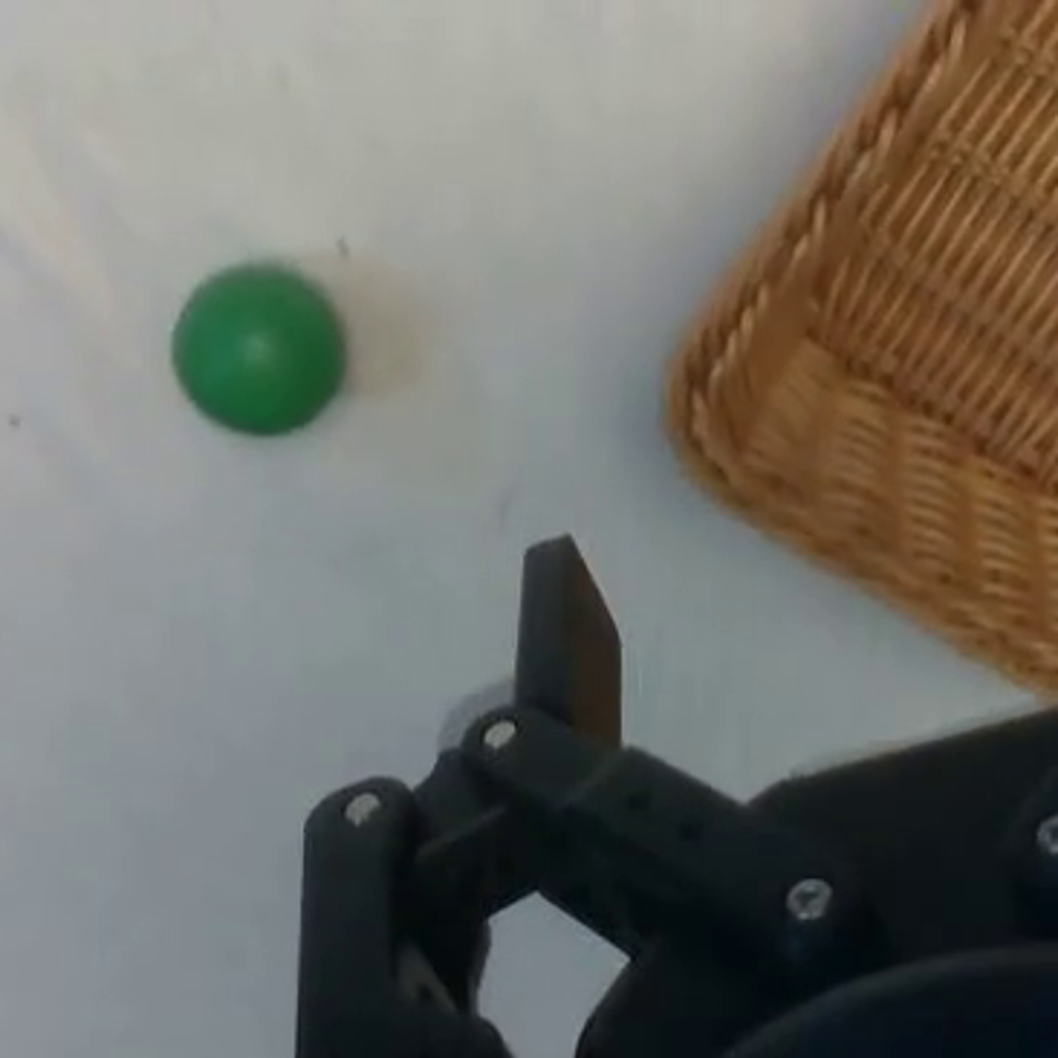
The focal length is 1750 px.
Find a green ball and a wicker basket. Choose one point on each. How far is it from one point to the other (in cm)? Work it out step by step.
Green ball: at (264, 348), depth ≈ 44.2 cm
Wicker basket: at (1042, 348), depth ≈ 45.2 cm
Difference across the image ≈ 19.7 cm
Depth difference = 45.2 - 44.2 = 1.0 cm
Straight-line distance = √(difference across the image² + depth difference²) = √(19.7² + 1.0²) = 19.7 cm
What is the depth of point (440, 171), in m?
0.451
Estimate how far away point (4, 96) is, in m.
0.446
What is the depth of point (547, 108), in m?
0.440
